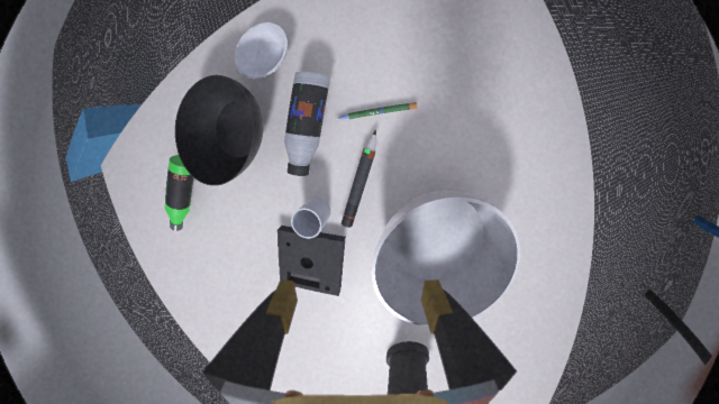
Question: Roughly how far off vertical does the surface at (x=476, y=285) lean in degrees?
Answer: 12

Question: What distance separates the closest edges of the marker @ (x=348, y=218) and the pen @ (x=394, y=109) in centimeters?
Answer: 2.0

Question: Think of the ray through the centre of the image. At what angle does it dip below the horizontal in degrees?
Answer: 71

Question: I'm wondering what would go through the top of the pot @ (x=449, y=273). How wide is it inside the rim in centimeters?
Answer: 17.7

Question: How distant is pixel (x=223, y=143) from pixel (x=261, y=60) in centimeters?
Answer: 14.6

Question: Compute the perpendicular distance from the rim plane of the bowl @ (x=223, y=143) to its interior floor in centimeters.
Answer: 6.8

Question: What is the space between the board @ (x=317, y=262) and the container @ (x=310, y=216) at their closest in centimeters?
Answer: 1.4

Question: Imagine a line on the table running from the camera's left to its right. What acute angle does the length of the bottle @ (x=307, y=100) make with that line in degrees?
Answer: 79

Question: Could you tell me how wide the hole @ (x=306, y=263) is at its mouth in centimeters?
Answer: 2.2

